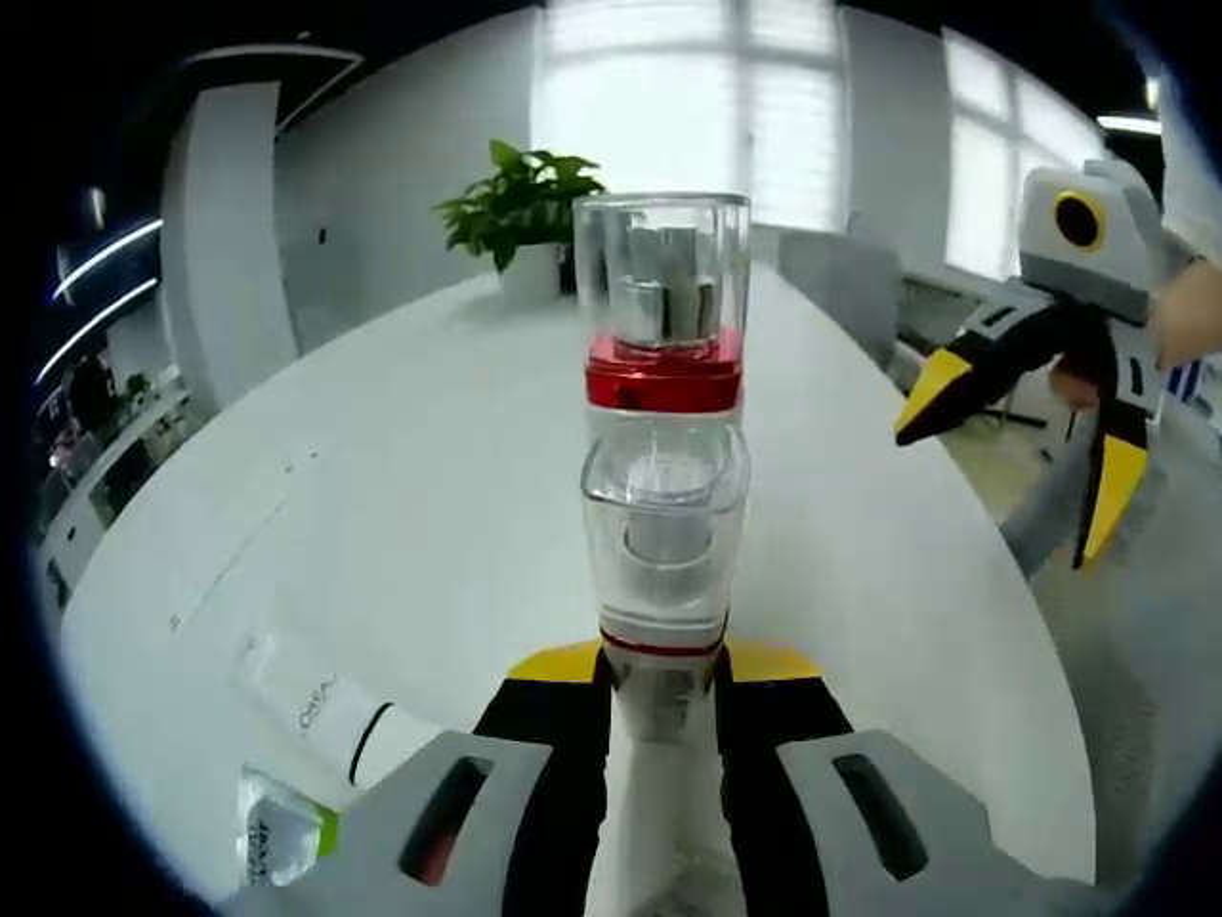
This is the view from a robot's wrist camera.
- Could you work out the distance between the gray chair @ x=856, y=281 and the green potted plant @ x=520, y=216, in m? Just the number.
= 1.194
